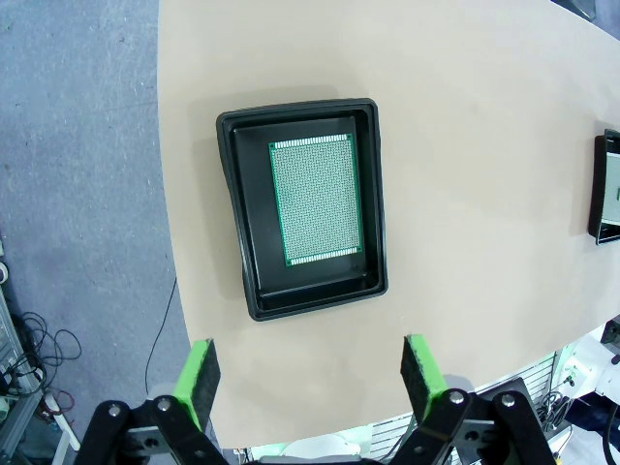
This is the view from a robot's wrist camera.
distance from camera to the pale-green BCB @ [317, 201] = 33.0 centimetres
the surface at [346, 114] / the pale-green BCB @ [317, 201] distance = 8.5 centimetres
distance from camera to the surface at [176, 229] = 30.8 centimetres
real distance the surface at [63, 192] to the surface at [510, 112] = 129.4 centimetres
